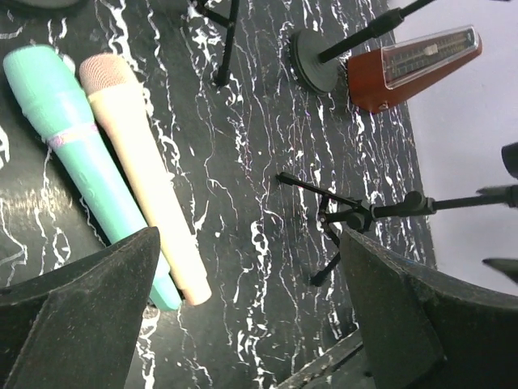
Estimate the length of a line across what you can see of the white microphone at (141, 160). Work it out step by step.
True span: about 23.3 cm
Edge pixels: (99, 54), (199, 304)
Apparent span = sqrt((199 - 99)^2 + (304 - 54)^2) = 269 px
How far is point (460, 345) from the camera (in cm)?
6.4
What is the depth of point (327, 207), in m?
0.496
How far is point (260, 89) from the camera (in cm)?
43.2
